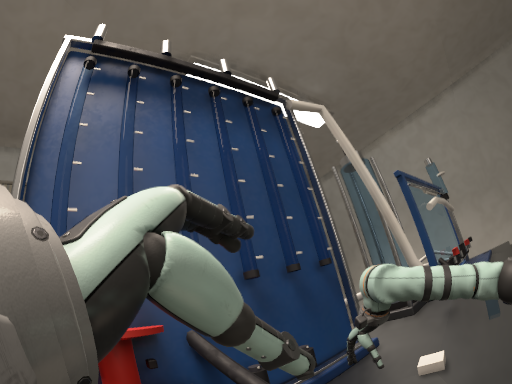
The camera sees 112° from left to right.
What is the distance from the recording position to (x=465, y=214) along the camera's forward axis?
4192 mm

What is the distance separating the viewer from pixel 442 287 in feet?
1.22

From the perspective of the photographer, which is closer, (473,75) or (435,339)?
(435,339)

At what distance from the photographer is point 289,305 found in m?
0.95

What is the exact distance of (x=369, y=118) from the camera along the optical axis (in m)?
5.20

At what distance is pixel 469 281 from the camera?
35.1 cm

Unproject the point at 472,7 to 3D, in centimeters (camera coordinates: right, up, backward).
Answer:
(361.0, 307.6, -251.9)

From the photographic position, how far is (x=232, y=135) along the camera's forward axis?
3.968 ft

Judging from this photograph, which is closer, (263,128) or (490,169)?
(263,128)

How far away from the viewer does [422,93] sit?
462.4cm

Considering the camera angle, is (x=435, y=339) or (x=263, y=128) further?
(x=263, y=128)

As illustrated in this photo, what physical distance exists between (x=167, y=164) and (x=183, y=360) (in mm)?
670

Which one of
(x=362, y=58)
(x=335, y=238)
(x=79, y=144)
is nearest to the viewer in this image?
(x=79, y=144)

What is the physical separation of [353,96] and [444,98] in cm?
245.5

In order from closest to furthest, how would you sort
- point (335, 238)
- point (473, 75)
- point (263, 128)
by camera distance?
point (335, 238) < point (263, 128) < point (473, 75)

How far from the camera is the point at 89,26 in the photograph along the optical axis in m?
2.15

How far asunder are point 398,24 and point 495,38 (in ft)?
9.30

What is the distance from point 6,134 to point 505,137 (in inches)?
362.36

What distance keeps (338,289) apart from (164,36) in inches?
123.53

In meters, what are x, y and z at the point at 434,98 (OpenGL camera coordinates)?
(4.091, 2.143, -4.793)

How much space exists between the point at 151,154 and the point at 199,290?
92.4 centimetres

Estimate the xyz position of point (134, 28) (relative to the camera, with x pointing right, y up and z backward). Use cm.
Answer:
(-140.5, 189.1, -240.5)

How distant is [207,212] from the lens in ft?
0.44
